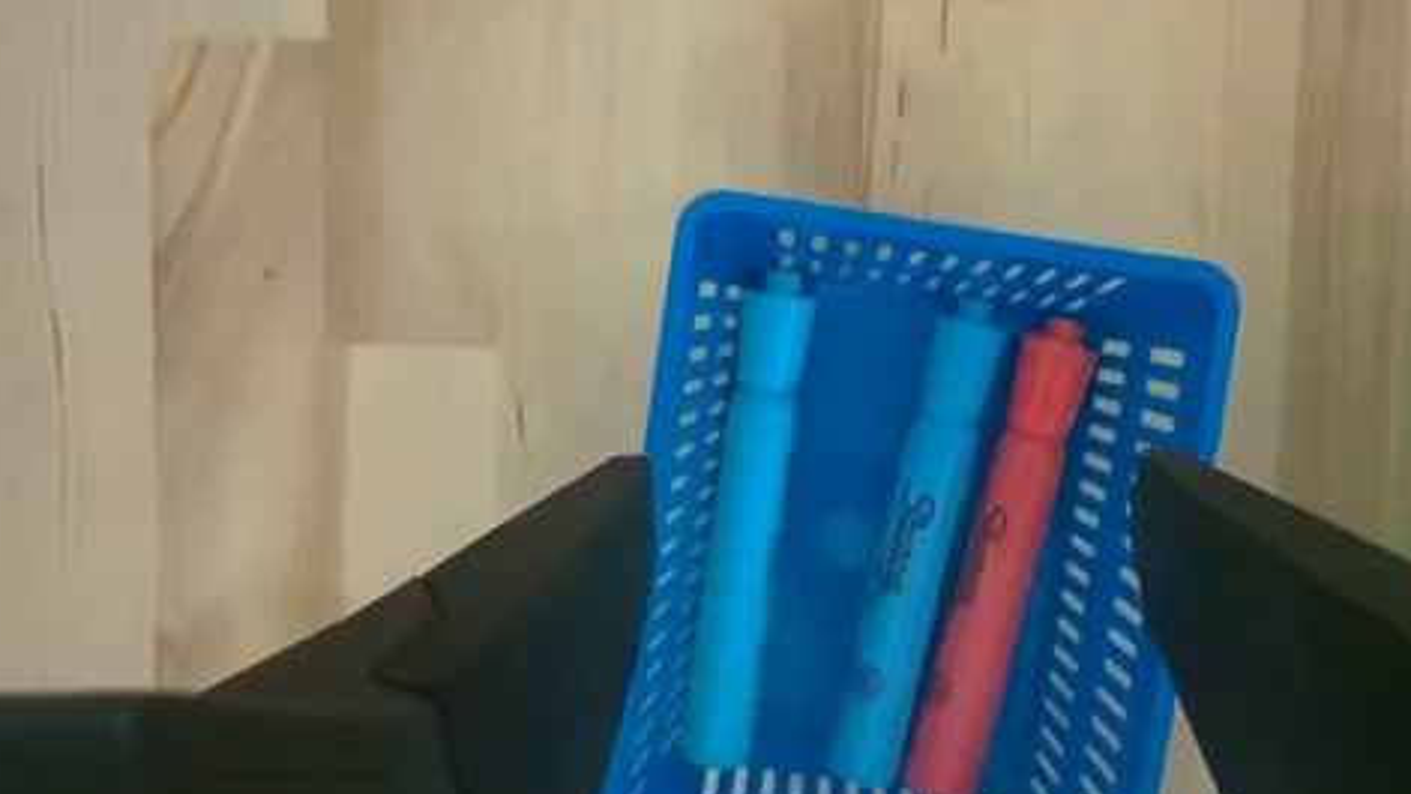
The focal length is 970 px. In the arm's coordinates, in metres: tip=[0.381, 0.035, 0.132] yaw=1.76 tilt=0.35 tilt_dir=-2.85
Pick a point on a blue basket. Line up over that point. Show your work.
Blue basket: at (1172, 322)
Where the gripper would land: (866, 396)
Error right in the image ≈ 0.064 m
Error up in the image ≈ 0.019 m
Image right, in the arm's axes = (cos(yaw), sin(yaw)) = (cos(1.76), sin(1.76)) = (-0.188, 0.982)
Image up, in the arm's axes = (-sin(yaw), cos(yaw)) = (-0.982, -0.188)
Move = error right · image right + error up · image up = 0.064 · (-0.188, 0.982) + 0.019 · (-0.982, -0.188) = (-0.031, 0.059) m
Goal = tip + move = (0.381, 0.035) + (-0.031, 0.059) = (0.350, 0.094) m
Distance to move = √((-0.031)² + 0.059²) = 0.067 m
Lined up before moving (within 0.02 m)? 0.067 ≥ 0.02, so no
